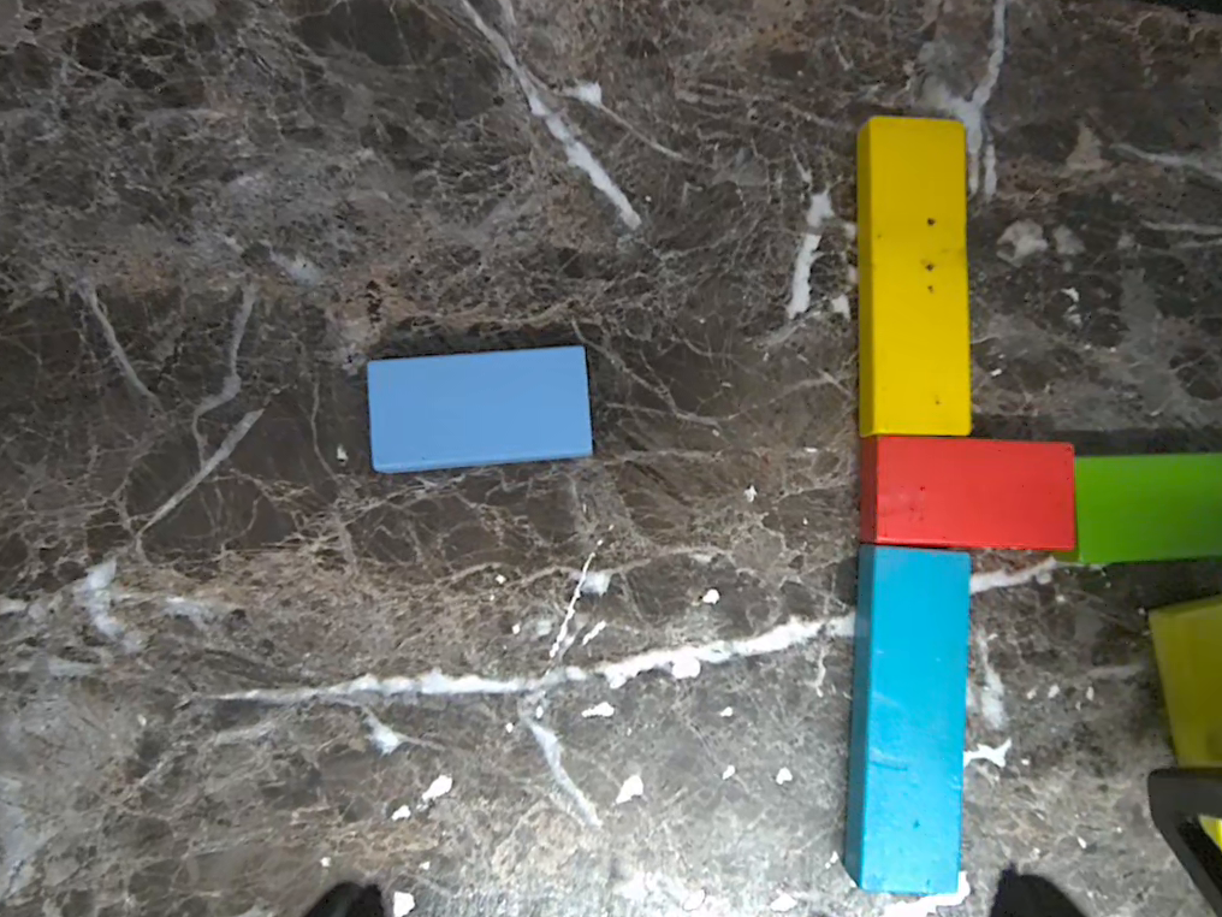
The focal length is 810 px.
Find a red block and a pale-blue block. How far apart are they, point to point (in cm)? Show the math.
Red block: at (941, 492), depth: about 23.4 cm
Pale-blue block: at (901, 853), depth: about 22.5 cm
Gap across the image: about 9.5 cm
Depth gap = 23.4 - 22.5 = 0.9 cm
Distance = sqrt(gap across the image^2 + depth gap^2) = sqrt(9.5^2 + 0.9^2) = 9.5 cm
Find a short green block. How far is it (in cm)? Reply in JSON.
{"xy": [1157, 508], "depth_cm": 24.0}
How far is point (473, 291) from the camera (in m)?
0.242
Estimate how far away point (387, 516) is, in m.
0.235
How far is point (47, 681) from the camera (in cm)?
22.3
